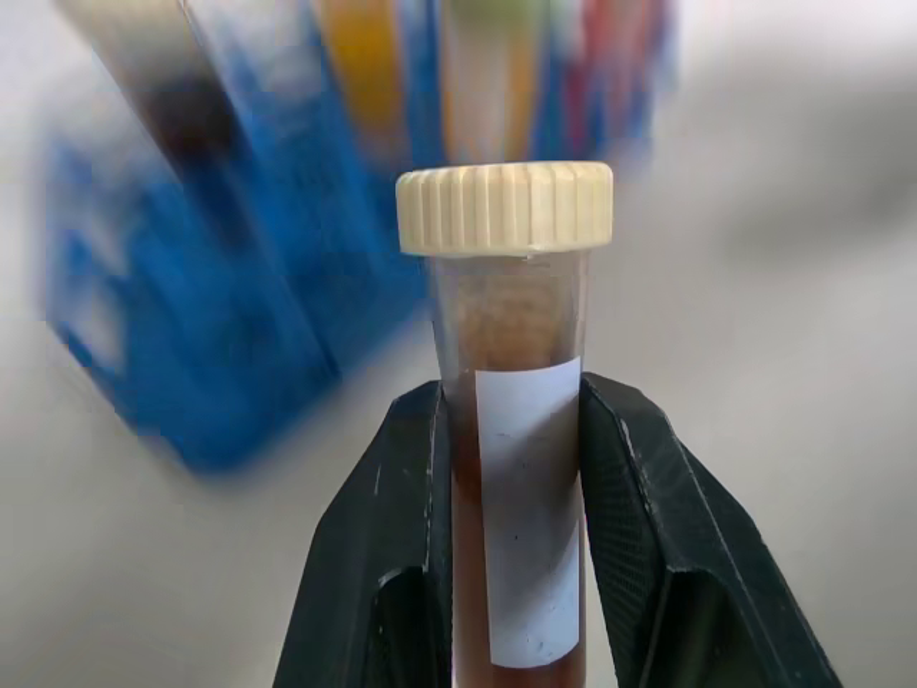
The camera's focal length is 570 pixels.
I'd like to know the width of the cream cap @ (520, 208). (in millimeters) Leave out the unit. -> 12
Tell me the distance from the camera to the cream-capped tube @ (505, 232). (in millimeters) Leave out the unit. -> 75
